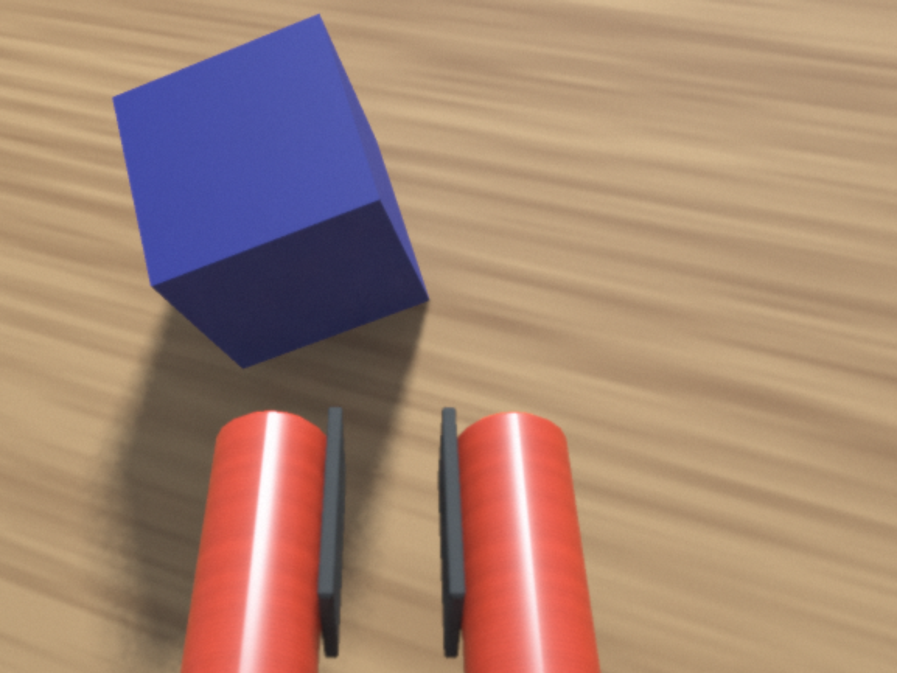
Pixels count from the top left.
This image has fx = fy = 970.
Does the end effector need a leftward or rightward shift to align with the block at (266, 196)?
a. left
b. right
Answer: a
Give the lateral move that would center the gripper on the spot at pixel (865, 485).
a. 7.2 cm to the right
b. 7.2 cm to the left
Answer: a
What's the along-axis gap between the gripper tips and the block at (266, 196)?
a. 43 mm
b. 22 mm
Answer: a
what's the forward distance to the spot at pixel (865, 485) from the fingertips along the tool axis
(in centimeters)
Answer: 1.2 cm
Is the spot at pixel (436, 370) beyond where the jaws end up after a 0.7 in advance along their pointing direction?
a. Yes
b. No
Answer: a
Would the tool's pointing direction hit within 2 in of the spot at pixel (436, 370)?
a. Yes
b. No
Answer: a
